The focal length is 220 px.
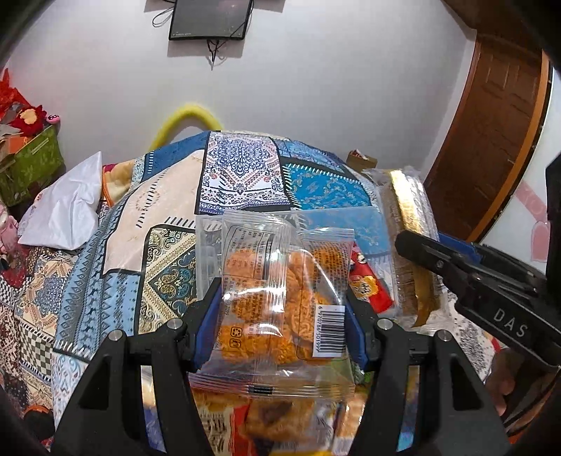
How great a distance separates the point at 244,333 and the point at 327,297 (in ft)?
0.14

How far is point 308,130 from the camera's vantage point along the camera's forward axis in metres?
1.31

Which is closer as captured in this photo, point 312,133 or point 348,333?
point 348,333

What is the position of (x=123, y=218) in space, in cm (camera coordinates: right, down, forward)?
(-29.0, -1.6, 32.0)

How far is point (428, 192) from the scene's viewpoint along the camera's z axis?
1.76 metres

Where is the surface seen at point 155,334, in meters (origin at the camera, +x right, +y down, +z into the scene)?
(-0.047, 0.040, 0.063)

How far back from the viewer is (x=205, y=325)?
0.245ft

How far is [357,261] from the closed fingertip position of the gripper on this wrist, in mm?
184

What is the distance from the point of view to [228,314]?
89 mm

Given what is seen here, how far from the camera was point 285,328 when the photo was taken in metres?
0.09

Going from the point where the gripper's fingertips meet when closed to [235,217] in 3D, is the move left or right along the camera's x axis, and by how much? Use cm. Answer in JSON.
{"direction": "left", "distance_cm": 2.6}

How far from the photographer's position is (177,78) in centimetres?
85.9

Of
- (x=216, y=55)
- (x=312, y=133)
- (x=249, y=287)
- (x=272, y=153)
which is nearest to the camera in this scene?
(x=249, y=287)

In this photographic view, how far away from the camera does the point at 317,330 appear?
0.281 ft

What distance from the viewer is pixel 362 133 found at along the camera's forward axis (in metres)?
1.40

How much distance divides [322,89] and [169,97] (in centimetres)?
90.6

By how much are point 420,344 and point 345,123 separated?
1.52m

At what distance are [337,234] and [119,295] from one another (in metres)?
0.29

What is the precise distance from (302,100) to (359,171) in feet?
1.86

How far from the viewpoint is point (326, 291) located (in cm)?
9.6

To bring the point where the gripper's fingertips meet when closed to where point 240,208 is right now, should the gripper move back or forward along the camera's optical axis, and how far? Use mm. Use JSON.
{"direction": "forward", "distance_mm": 231}

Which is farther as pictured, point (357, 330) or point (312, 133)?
point (312, 133)

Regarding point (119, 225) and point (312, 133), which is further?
point (312, 133)

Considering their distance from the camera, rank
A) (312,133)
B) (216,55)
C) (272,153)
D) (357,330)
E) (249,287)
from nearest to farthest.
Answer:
(357,330) < (249,287) < (272,153) < (216,55) < (312,133)

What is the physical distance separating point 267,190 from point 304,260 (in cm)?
30.8

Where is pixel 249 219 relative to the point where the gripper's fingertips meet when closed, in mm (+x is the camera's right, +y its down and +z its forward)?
(-18, -39, -9)

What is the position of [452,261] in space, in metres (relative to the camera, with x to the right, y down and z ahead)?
(0.092, 0.019, 0.088)
